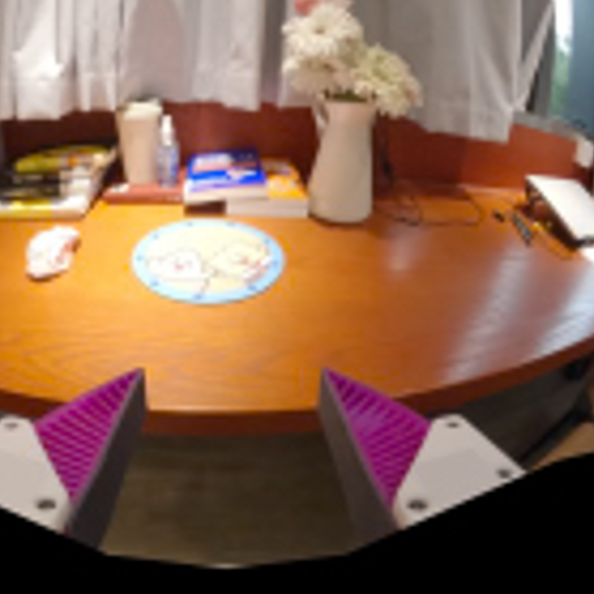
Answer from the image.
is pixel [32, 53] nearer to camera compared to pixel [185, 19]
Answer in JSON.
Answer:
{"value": true}
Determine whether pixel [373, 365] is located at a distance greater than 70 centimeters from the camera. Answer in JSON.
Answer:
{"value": false}
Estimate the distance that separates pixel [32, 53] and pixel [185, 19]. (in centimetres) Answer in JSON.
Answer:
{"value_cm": 28.6}
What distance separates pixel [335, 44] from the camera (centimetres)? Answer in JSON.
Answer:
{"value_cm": 43.2}
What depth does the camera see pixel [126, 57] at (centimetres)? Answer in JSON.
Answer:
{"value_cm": 48.1}
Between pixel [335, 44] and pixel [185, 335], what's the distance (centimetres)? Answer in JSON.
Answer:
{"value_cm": 43.1}
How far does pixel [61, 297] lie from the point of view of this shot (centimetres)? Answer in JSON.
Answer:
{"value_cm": 41.7}
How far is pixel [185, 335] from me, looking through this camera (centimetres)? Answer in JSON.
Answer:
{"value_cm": 40.6}
